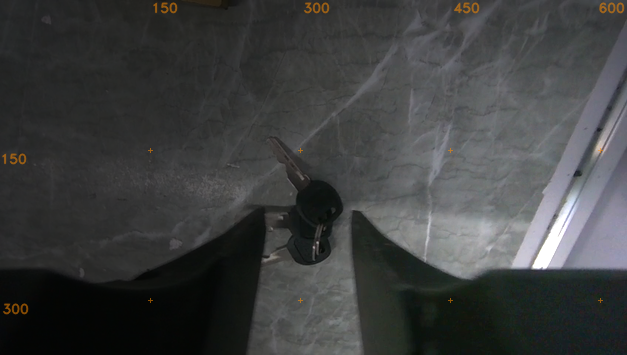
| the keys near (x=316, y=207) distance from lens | 17 centimetres. |
